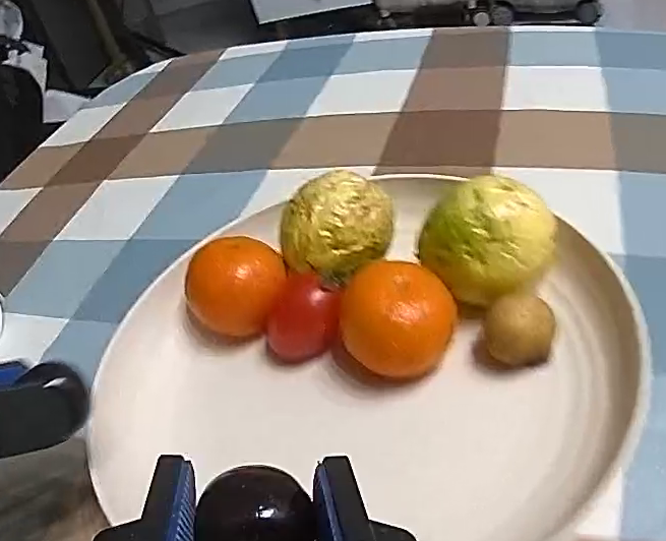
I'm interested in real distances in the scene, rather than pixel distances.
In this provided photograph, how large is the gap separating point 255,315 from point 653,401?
153 mm

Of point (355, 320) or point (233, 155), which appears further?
point (233, 155)

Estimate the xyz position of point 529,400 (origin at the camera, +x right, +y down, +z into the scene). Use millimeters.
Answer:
(68, 43, 204)

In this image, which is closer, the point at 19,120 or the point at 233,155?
the point at 233,155

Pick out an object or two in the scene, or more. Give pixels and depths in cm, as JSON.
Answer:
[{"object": "red tomato", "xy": [304, 317], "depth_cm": 22.9}, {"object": "small brown fruit", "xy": [519, 325], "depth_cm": 20.4}, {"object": "dark plum", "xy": [254, 524], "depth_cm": 11.5}]

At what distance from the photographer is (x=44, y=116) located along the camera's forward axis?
2.713ft

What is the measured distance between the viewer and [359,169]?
345 millimetres

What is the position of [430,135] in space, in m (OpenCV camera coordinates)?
(0.058, -0.078, 0.356)

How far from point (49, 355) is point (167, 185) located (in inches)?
5.63

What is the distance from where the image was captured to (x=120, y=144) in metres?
0.461

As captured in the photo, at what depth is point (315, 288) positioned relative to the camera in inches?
9.06

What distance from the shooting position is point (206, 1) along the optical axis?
215.1 centimetres

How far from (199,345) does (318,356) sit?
5.4 centimetres

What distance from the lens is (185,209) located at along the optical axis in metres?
0.358

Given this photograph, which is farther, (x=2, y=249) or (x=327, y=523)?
(x=2, y=249)

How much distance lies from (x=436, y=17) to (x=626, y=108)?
143.5cm

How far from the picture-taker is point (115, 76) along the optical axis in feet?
6.677

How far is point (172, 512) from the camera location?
96 mm
